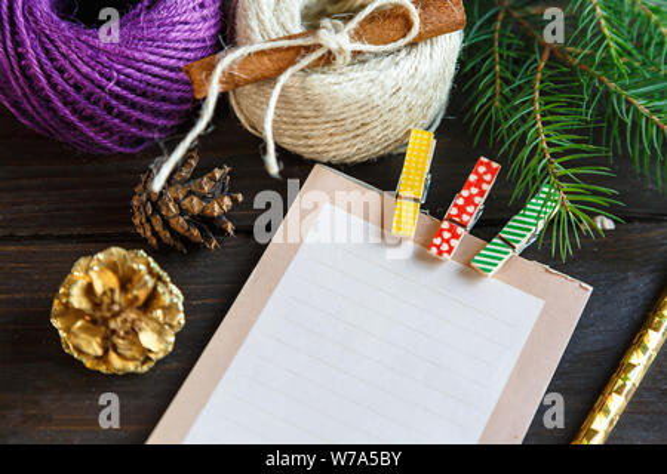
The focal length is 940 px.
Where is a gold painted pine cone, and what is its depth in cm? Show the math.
Position in the image: (117, 311)
Edge pixels: (54, 301), (184, 322)
Apparent span = √((184 − 54)² + (322 − 301)²) = 132 px
Real span ≈ 4.1 cm
Depth = focal length × real span ÷ apparent span = 940 × 4.1 ÷ 132 = 29.2 cm
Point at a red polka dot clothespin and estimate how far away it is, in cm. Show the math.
Position in the image: (464, 209)
Edge pixels: (437, 255), (492, 162)
Apparent span = √((492 − 437)² + (255 − 162)²) = 108 px
Real span ≈ 3.5 cm
Depth = focal length × real span ÷ apparent span = 940 × 3.5 ÷ 108 = 30.5 cm
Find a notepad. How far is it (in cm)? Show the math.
Position in the image: (375, 338)
Edge pixels: (200, 359), (577, 317)
Apparent span = √((577 − 200)² + (359 − 317)²) = 379 px
Real span ≈ 12.0 cm
Depth = focal length × real span ÷ apparent span = 940 × 12.0 ÷ 379 = 29.8 cm
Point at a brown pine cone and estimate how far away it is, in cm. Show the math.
Position in the image: (184, 206)
Edge pixels: (132, 219), (239, 193)
Apparent span = √((239 − 132)² + (219 − 193)²) = 110 px
Real span ≈ 3.6 cm
Depth = focal length × real span ÷ apparent span = 940 × 3.6 ÷ 110 = 30.8 cm
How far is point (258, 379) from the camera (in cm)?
29.8
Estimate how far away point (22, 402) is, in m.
0.302
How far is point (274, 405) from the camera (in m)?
0.296
